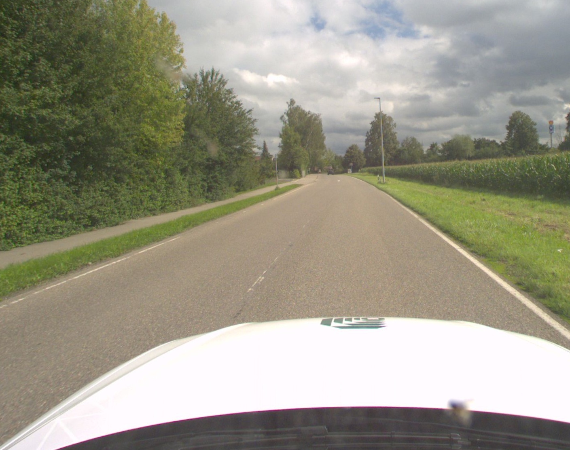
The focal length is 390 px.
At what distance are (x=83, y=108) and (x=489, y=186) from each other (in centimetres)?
2159

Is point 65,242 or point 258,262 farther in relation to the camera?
point 65,242

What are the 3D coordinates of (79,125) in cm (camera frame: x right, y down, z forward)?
(-636, -319, 1328)

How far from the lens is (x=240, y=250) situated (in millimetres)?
7959

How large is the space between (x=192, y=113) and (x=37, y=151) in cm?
1256

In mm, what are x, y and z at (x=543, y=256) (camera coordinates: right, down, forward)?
(4129, 516, 5808)

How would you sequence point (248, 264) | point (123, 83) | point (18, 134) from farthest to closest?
1. point (123, 83)
2. point (18, 134)
3. point (248, 264)

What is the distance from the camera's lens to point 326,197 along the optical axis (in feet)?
70.9

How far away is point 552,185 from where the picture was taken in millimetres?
15421

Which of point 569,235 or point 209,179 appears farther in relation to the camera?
point 209,179

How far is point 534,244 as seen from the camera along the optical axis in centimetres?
678

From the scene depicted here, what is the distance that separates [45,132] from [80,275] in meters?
7.70

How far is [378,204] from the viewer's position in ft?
52.1

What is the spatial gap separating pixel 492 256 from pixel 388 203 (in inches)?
412

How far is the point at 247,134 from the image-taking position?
29036mm

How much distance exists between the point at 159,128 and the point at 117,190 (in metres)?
3.26

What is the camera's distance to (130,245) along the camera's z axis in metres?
8.96

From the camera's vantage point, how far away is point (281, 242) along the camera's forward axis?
840cm

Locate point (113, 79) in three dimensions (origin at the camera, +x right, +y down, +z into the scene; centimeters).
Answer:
(-629, -545, 1534)

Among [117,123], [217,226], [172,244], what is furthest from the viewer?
[117,123]

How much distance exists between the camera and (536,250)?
6113 mm

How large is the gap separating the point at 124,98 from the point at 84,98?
4323 millimetres

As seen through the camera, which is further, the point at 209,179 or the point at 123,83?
the point at 209,179
